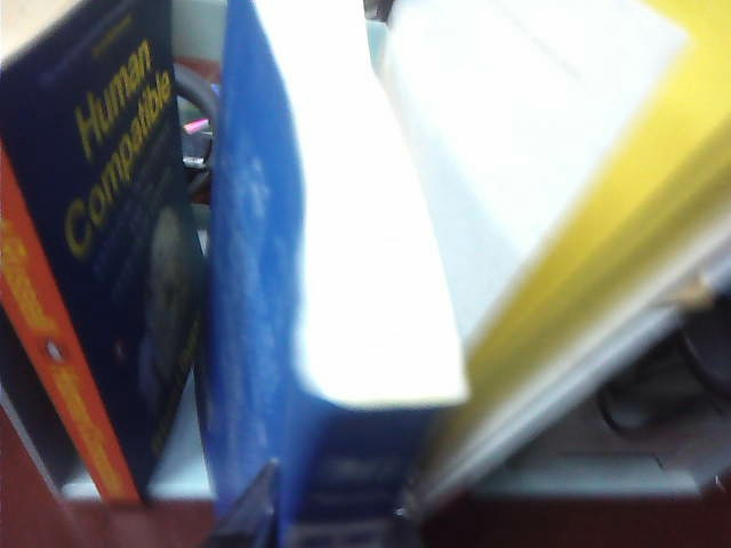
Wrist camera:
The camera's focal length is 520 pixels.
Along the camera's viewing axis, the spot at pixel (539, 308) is 12.7 centimetres out.
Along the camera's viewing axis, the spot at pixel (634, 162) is 10.5 centimetres out.
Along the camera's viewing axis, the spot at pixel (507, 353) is 13.9 centimetres out.
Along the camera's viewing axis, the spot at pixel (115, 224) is 17.6 centimetres out.
